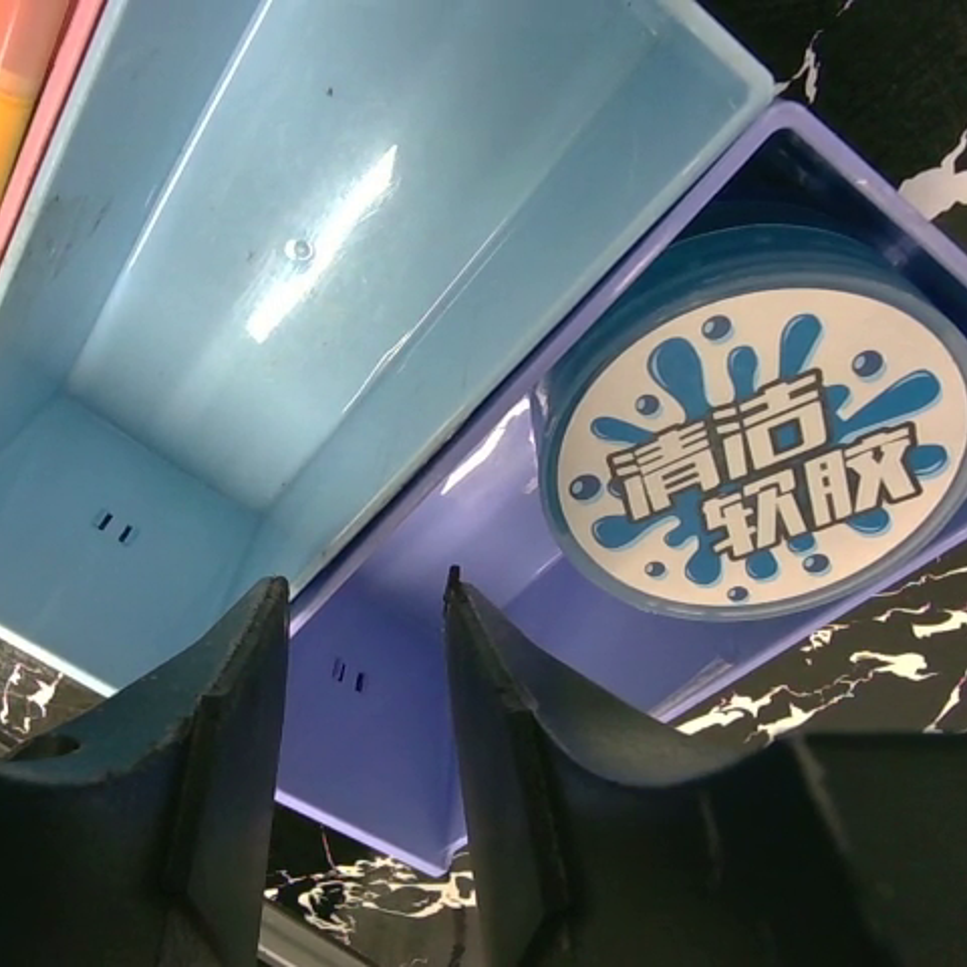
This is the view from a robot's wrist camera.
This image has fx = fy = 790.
I'd like to know the width of the round blue-white tin at (762, 428). Tell me briefly. It's about 6cm across.
Distance, the light blue tray at (311, 216) to the purple tray at (373, 774)? Tell me briefly. roughly 14cm
Need depth of the light blue tray at (311, 216) from the camera. Tell me briefly. About 18cm from the camera.
